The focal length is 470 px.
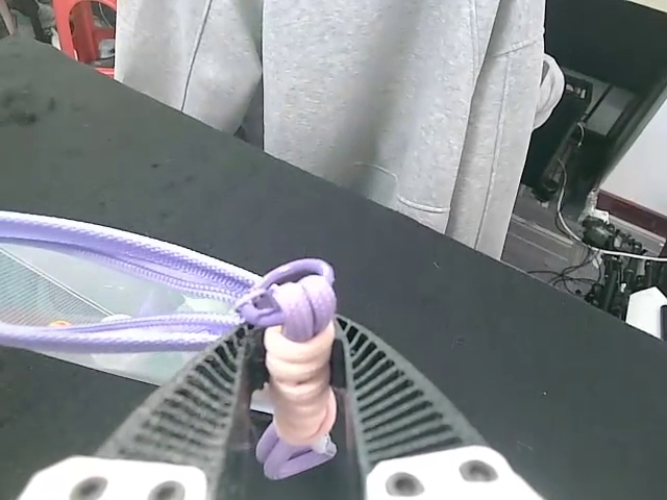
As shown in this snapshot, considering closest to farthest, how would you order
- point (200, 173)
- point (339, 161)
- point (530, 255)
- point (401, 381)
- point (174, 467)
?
point (174, 467) < point (401, 381) < point (200, 173) < point (339, 161) < point (530, 255)

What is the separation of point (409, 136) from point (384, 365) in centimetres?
51.9

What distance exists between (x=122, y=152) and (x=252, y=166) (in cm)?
13.2

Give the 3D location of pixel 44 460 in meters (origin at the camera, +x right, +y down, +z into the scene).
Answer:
(-0.175, 0.133, 0.290)

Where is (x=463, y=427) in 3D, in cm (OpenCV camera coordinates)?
(2.5, 3.4, 8.8)

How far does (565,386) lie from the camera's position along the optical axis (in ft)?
1.141

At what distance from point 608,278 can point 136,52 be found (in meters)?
1.314

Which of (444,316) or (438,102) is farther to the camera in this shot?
(438,102)

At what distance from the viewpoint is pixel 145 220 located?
0.422 m

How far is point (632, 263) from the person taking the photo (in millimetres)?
1359

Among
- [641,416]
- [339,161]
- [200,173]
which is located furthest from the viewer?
[339,161]

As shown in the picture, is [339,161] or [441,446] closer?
[441,446]

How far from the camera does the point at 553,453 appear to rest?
316mm

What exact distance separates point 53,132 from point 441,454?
1.751 ft

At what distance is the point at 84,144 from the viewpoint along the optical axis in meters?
0.483

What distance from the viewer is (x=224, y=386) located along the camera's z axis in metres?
0.100

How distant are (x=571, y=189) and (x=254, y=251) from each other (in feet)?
4.328

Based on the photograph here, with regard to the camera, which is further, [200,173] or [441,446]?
[200,173]

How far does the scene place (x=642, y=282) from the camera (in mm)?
1319

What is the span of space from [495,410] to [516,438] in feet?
0.068

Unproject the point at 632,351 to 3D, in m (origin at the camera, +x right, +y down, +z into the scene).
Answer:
(0.237, 0.083, 0.370)

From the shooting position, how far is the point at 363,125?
0.618 metres

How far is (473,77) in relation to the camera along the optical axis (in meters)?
0.528
